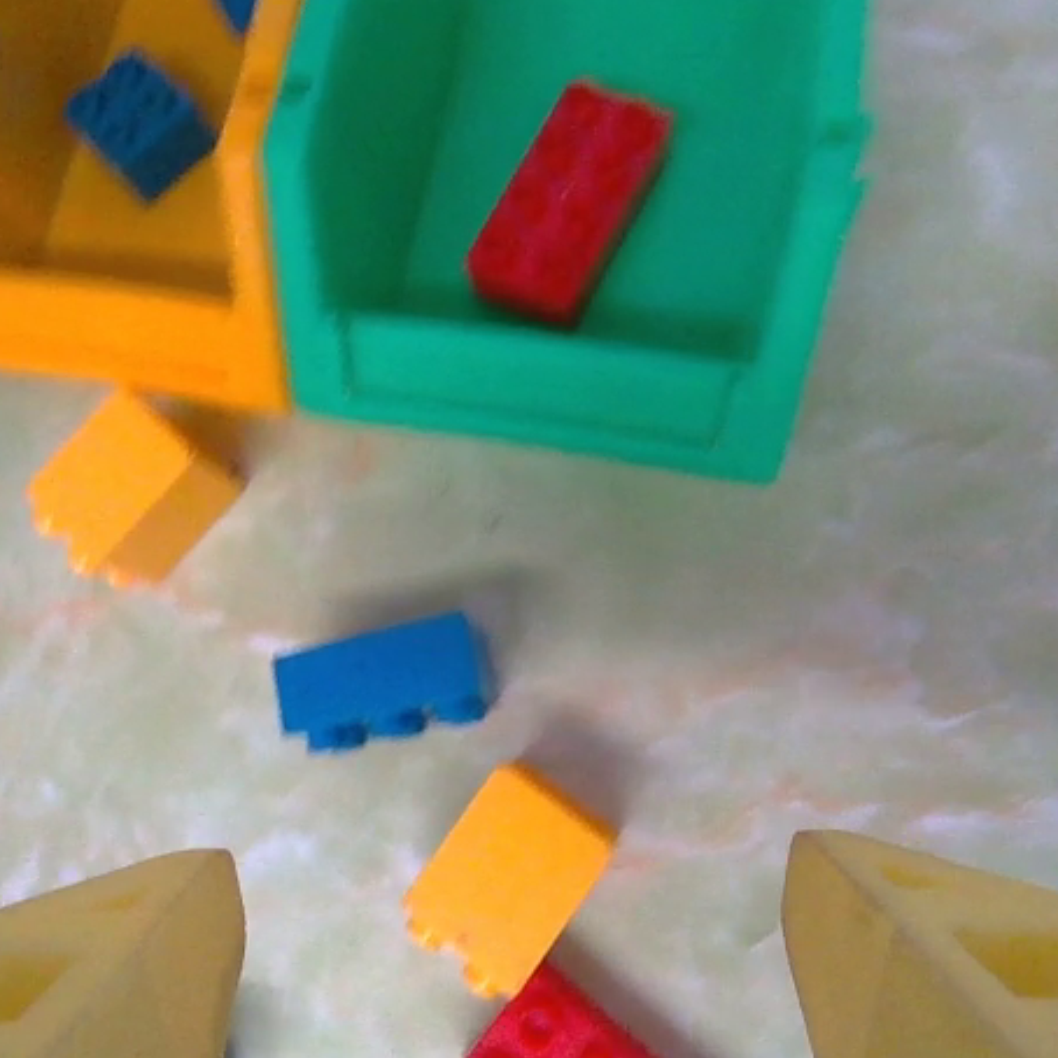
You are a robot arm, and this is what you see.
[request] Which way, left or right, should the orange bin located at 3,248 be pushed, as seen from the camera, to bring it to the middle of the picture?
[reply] Right.
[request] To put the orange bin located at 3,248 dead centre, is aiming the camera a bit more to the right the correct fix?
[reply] No.
